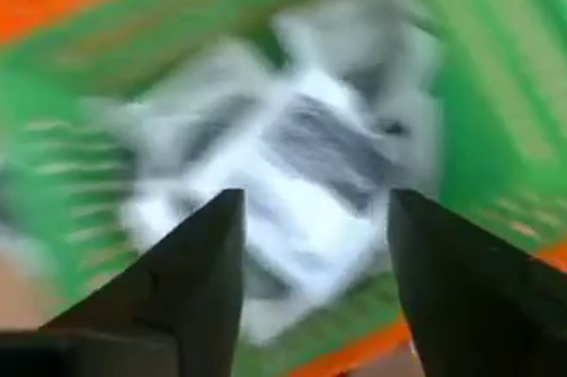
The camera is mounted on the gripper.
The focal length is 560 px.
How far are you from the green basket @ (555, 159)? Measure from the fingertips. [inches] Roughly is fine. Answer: 4
